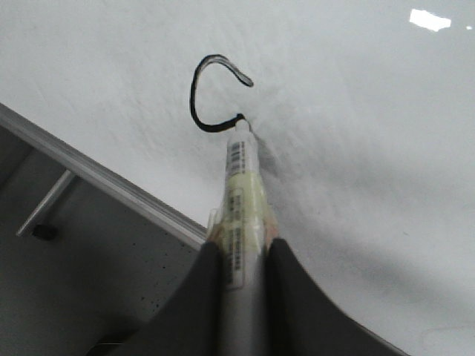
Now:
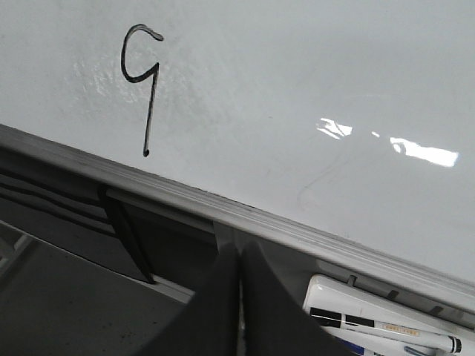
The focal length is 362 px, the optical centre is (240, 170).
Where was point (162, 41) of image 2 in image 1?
[250, 87]
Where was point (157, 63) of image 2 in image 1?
[241, 115]
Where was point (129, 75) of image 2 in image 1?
[200, 120]
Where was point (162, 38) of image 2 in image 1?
[251, 84]
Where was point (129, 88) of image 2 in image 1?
[199, 136]
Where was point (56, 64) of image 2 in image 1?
[104, 81]
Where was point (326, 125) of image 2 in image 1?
out of view
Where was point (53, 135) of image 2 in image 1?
[106, 162]
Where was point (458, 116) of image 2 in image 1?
out of view
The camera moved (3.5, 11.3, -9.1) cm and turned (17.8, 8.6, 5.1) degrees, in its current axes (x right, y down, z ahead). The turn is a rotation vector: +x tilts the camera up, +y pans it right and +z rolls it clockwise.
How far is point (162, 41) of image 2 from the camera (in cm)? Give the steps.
Same point in image 1: (250, 87)
Lens distortion: small
Without the rotation = (250, 87) rotated by (-17.8, -8.6, -5.1) degrees = (193, 203)
Disparity in y = 203 - 41 = 162 px
Pixels from centre = 203 - 170 = 33 px
Depth = (focal length * move down - pixels from centre * move ahead) / disparity = (362 * 11.3 - 33 * (-9.1)) / 162 = (4090.6 - (-300.3)) / 162 = 4390.9 / 162 = 27.1 cm
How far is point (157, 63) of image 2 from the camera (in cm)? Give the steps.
Same point in image 1: (241, 115)
Lens distortion: small
Without the rotation = (241, 115) rotated by (-17.8, -8.6, -5.1) degrees = (186, 231)
Disparity in y = 231 - 63 = 168 px
Pixels from centre = 231 - 170 = 61 px
Depth = (focal length * move down - pixels from centre * move ahead) / disparity = (362 * 11.3 - 61 * (-9.1)) / 168 = (4090.6 - (-555.1)) / 168 = 4645.7 / 168 = 27.7 cm
